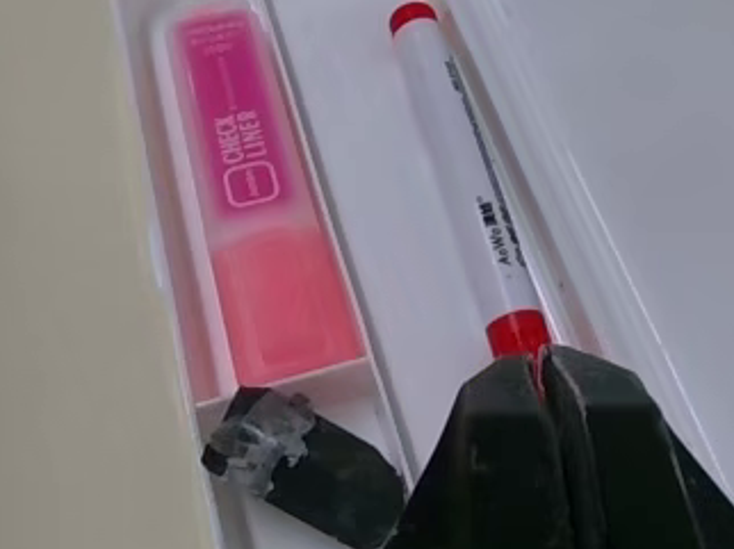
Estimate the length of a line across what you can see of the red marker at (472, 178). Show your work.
Physical size ≈ 1.3 cm
Edges: (440, 189), (495, 172)
Size in pixels = √((495 - 440)² + (189 - 172)²) = 58 px
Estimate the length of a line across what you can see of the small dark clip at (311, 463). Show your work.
Physical size ≈ 1.9 cm
Edges: (284, 513), (332, 425)
Size in pixels = √((332 - 284)² + (513 - 425)²) = 100 px
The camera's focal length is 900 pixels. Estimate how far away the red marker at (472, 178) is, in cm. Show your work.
Depth = focal length × physical size / size in pixels = 900 × 1.3 / 58 = 20.2 cm
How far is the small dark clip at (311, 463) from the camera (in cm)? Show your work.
Depth = focal length × physical size / size in pixels = 900 × 1.9 / 100 = 17.1 cm
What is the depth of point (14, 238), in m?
0.212
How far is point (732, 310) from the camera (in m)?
0.178
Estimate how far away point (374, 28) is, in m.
0.246
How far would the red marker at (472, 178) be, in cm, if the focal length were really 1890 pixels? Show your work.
Depth = focal length × physical size / size in pixels = 1890 × 1.3 / 58 = 42.4 cm
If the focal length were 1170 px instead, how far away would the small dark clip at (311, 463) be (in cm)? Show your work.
Depth = focal length × physical size / size in pixels = 1170 × 1.9 / 100 = 22.2 cm
